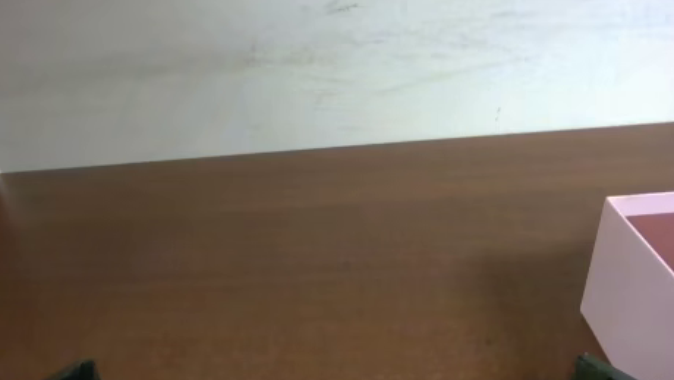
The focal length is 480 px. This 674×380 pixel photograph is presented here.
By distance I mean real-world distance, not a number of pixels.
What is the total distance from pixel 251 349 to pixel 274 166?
30.1cm

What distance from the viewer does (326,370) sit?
1.006ft

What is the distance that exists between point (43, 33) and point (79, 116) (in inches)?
4.15

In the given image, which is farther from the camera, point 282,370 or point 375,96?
point 375,96

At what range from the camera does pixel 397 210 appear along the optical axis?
474mm

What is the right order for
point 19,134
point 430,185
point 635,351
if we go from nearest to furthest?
1. point 635,351
2. point 430,185
3. point 19,134

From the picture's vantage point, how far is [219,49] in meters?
0.570

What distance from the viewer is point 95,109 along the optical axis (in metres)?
0.617

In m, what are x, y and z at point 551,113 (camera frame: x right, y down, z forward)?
(0.264, -0.093, 0.588)

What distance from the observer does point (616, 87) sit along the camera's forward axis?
56.8cm

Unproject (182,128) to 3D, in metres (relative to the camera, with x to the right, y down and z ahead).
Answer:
(-0.201, -0.079, 0.622)

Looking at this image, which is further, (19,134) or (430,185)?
(19,134)

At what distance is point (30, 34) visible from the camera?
0.573 m

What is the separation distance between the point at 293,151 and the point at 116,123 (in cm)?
23.4

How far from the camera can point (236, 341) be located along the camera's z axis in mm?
338

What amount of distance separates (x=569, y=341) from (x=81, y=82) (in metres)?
0.603

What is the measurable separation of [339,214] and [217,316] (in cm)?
16.6

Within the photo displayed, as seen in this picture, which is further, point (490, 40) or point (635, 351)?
point (490, 40)

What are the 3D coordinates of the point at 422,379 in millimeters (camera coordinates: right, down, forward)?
(54, 119, 293)

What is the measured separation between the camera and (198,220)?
1.630 ft

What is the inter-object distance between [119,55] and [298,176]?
26.2 cm

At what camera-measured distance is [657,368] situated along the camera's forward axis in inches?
9.34

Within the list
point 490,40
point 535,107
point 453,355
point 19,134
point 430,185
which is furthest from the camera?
point 19,134
